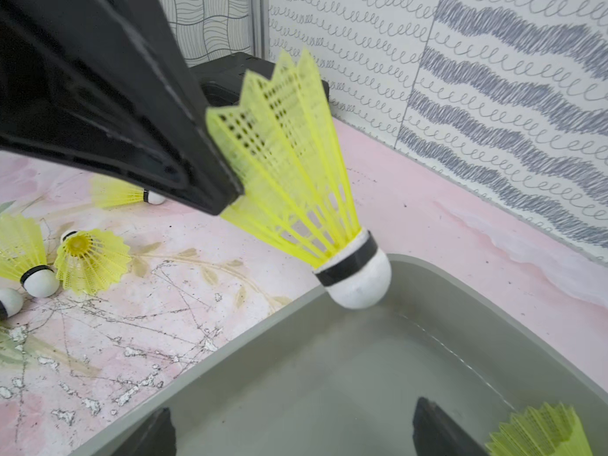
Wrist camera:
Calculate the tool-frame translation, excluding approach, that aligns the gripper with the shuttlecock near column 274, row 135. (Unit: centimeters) Left by 0.6 centimeters; up by 7.9 centimeters.
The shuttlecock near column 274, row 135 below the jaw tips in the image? No.
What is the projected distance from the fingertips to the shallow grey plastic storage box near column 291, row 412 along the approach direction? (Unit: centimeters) About 9.5 centimeters.
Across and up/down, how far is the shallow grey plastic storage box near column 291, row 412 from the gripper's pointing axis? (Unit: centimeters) Left by 0.2 centimeters; down by 12.2 centimeters.
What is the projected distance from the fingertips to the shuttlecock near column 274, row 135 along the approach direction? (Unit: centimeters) About 2.7 centimeters.
